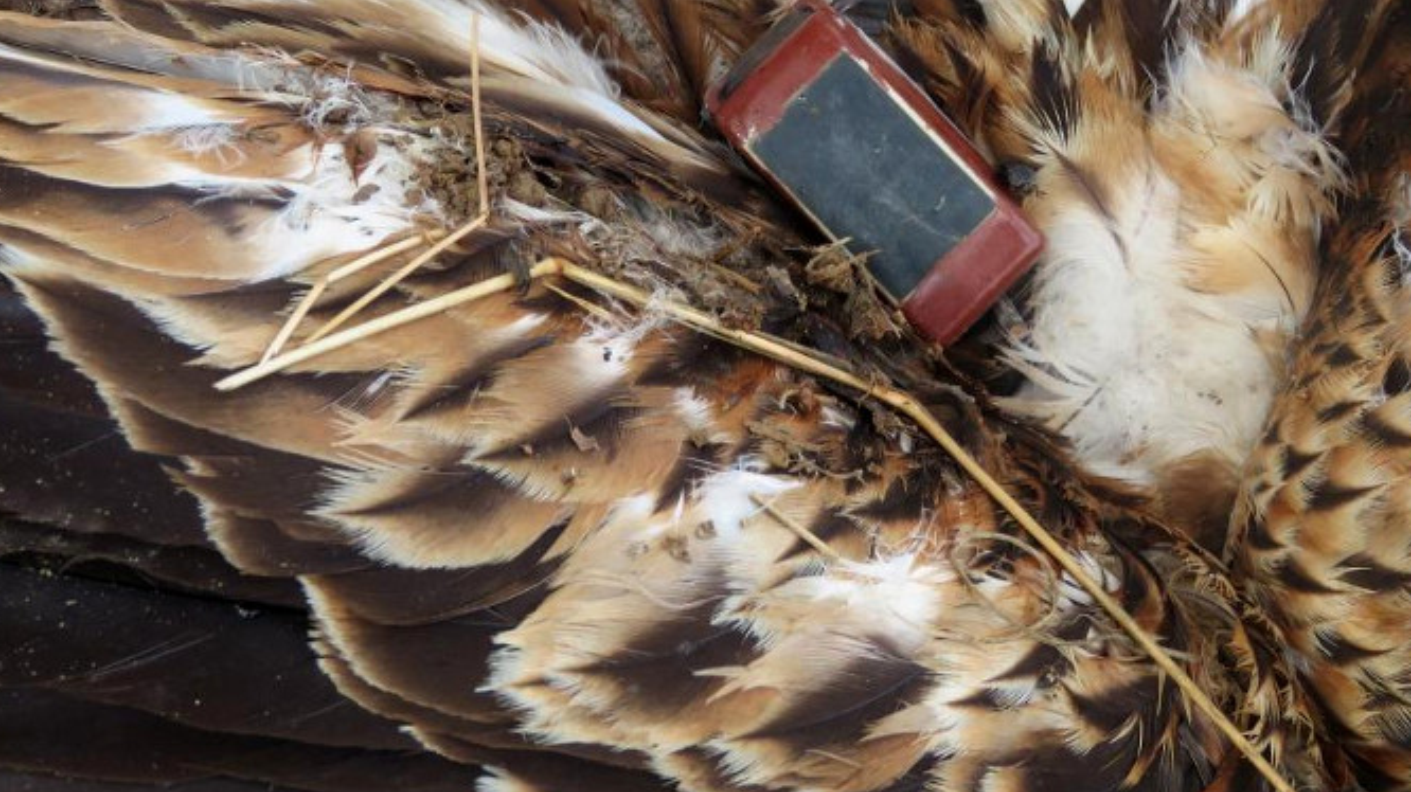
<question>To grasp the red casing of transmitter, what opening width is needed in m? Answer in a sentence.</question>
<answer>My estimate is 0.026 m.</answer>
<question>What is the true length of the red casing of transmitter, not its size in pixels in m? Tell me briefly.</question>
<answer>Roughly 0.054 m.</answer>
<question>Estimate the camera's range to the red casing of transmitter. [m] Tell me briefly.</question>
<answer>Roughly 0.378 m.</answer>
